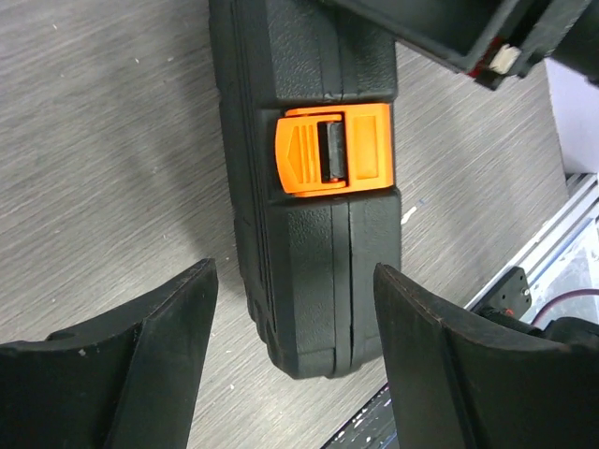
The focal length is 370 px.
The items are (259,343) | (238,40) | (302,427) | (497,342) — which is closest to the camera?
(497,342)

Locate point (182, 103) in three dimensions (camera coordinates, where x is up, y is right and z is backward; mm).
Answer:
(86, -82, -257)

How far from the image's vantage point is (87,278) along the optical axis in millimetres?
245

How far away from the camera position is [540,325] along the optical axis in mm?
532

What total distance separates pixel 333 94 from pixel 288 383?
27.7 centimetres

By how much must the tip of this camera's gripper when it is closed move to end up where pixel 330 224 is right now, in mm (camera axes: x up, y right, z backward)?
(18, 16, -8)

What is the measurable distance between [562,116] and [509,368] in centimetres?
61.9

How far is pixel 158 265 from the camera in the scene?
0.27m

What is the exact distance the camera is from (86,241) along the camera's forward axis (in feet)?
0.79

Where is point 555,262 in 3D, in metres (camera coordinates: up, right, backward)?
(-0.053, 0.374, -0.531)

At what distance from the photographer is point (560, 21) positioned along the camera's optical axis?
0.12 metres

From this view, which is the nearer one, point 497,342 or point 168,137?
point 497,342

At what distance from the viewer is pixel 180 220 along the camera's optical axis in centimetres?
26.9

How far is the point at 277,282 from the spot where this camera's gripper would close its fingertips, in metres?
0.02

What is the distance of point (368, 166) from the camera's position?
157 mm

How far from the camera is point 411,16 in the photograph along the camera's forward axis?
11.8cm

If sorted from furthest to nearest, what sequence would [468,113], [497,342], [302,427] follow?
[468,113] > [302,427] > [497,342]

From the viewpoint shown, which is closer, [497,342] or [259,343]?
[497,342]

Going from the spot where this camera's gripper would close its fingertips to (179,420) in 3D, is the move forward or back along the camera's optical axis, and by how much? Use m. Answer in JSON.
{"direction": "back", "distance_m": 0.044}

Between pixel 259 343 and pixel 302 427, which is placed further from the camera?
pixel 302 427

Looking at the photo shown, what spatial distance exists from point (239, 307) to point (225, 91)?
0.17 metres

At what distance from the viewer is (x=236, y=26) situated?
0.16 metres

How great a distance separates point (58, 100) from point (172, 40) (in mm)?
83

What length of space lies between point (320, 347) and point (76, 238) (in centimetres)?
17.6

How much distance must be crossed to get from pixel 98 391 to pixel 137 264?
212 mm

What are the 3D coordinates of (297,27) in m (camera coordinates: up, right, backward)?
(0.076, -0.001, -0.140)

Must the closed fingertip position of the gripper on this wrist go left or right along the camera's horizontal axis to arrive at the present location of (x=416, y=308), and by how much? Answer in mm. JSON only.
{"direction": "right", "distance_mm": 34}
